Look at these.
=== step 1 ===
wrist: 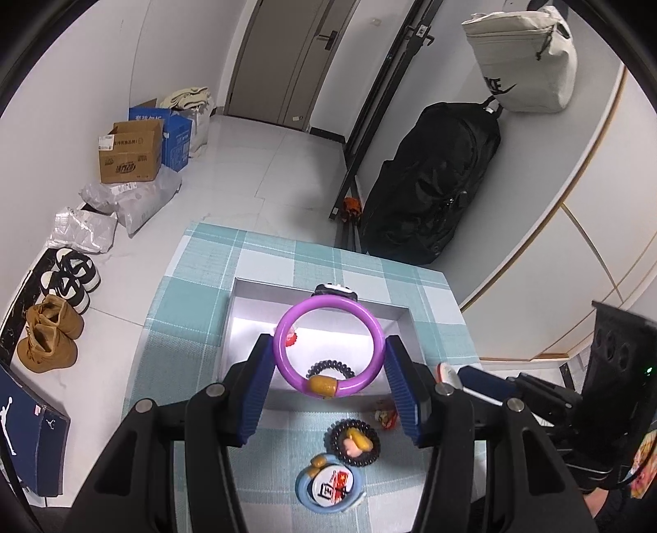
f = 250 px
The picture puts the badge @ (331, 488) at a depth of 6.2 inches.
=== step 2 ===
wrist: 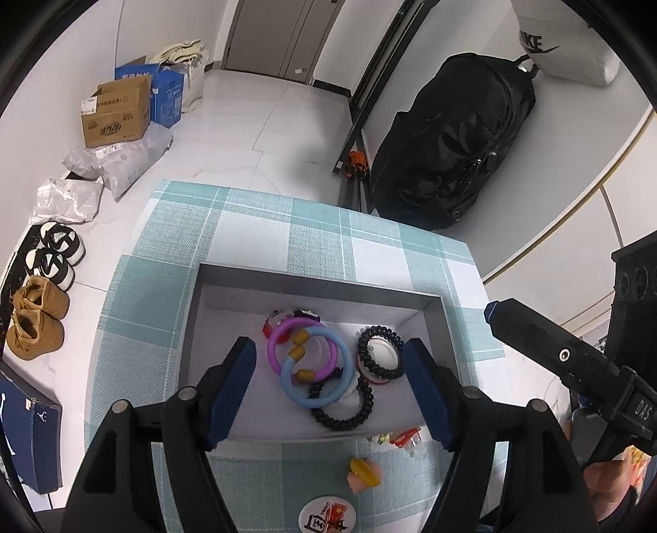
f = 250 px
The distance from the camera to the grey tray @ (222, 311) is 7.2 inches.
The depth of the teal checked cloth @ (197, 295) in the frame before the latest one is 9.9 inches.
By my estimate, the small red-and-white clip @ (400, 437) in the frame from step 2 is 6.6 inches from the camera.
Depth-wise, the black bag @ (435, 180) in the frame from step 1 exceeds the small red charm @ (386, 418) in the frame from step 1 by 8.6 inches.
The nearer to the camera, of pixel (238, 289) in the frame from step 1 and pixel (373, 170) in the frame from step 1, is pixel (238, 289) in the frame from step 1.
